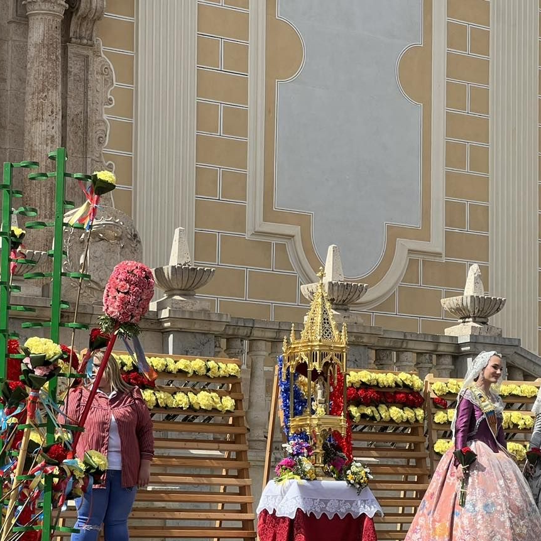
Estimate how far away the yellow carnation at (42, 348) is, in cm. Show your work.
Endpoints: (24, 344), (61, 353)
Actual size ≈ 18.3 cm
Size in the image = √((61 − 24)² + (353 − 344)²) = 38 px
Focal length ≈ 1560 px
Distance from the camera = focal length × actual size ÷ size in the image = 1560 × 18.3 ÷ 38 = 751.3 cm
